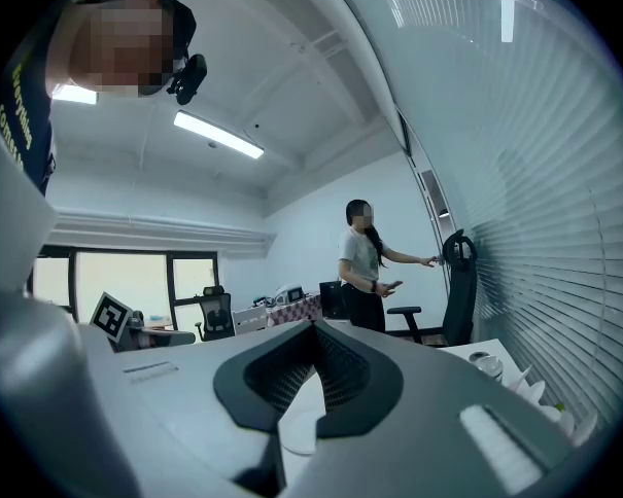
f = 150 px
<question>Give the 3D distance separating pixel (247, 258) and pixel (176, 199). Give it in feet.</question>
<answer>6.0 ft</answer>
<question>Which is the far one, pixel (247, 258) or pixel (200, 288)?</question>
<answer>pixel (247, 258)</answer>
<question>dist pixel (371, 365) to pixel (200, 288) (feet)?</question>
<answer>11.0 ft</answer>
<question>Depth comparison between pixel (367, 320) and pixel (339, 229): which is farther?</question>
<answer>pixel (339, 229)</answer>
<question>Estimate the distance between the camera and pixel (371, 365). Give it in feet.</question>
<answer>0.2 ft</answer>
<question>What is the depth value of pixel (284, 158) (feet)?</question>
<answer>8.6 ft</answer>
<question>Could you estimate how far pixel (176, 199) is from the camera (feet)?</question>
<answer>7.2 ft</answer>
